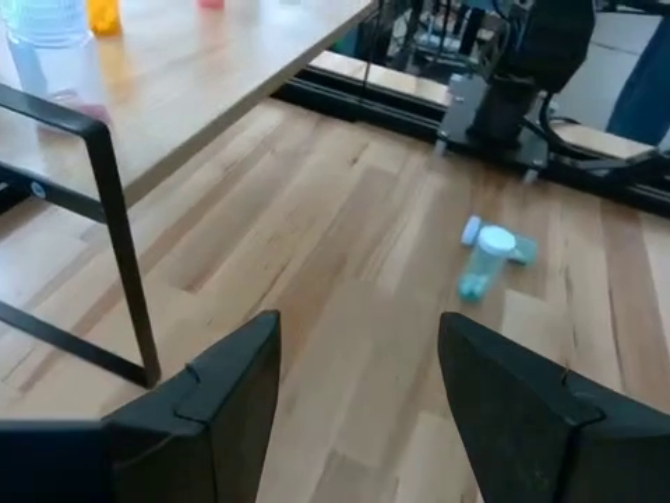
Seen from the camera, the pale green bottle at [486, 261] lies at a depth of 0.345 metres.
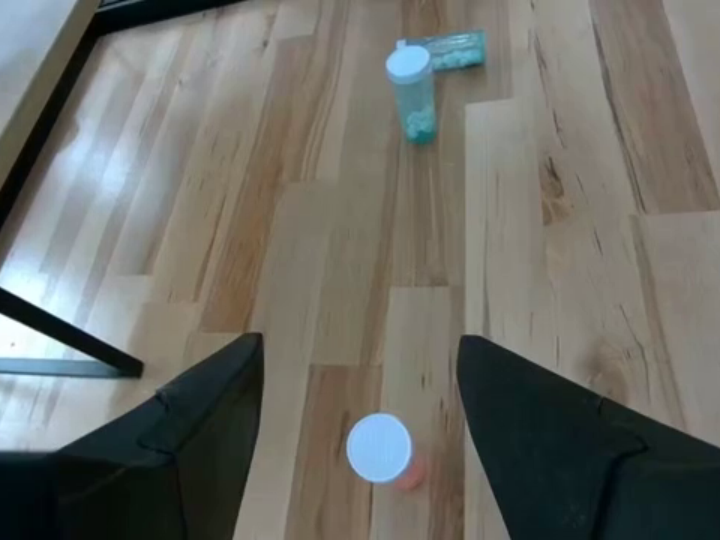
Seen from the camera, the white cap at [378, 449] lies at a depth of 0.192 metres.
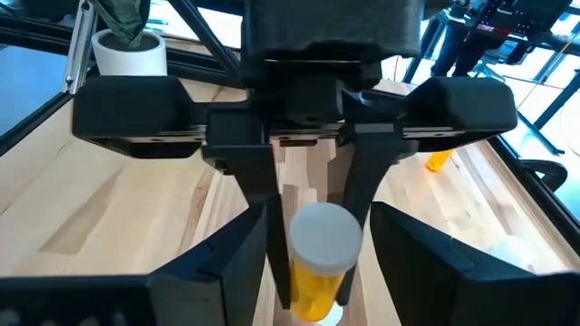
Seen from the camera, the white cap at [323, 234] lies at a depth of 0.109 metres.
